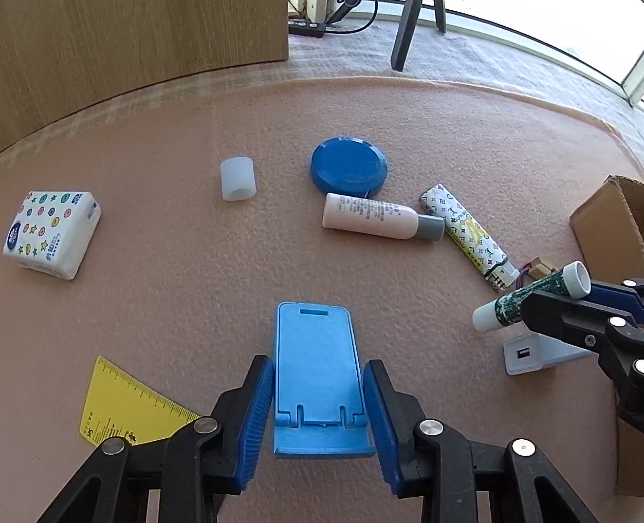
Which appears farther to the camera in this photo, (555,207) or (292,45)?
(292,45)

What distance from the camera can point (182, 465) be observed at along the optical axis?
0.189 feet

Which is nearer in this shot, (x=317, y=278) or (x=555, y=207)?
(x=317, y=278)

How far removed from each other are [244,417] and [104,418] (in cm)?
11.8

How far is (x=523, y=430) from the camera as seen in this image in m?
0.143

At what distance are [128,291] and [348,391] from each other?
13.8 cm

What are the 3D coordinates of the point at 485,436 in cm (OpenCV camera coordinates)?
(9.3, 9.7, 14.2)

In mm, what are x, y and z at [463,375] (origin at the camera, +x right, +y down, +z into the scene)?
(80, 63, 157)

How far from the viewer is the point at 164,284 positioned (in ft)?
0.545

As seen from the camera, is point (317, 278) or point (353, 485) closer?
point (353, 485)

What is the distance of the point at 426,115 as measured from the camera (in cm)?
24.9

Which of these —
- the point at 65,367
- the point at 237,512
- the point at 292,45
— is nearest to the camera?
the point at 237,512

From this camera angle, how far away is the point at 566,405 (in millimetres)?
149

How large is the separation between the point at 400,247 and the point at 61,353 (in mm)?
224

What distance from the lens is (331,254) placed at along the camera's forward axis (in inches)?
7.16

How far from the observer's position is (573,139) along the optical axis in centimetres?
27.9

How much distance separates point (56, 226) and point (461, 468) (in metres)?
0.230

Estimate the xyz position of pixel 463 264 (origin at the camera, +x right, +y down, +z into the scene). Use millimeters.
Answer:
(90, 1, 187)

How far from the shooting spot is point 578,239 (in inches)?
8.09

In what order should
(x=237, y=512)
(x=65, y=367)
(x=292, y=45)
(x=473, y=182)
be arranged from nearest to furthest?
(x=237, y=512) → (x=65, y=367) → (x=473, y=182) → (x=292, y=45)

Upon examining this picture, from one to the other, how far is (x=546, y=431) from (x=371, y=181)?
0.198 metres

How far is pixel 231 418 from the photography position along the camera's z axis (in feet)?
0.264

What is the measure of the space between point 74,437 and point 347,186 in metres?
0.228
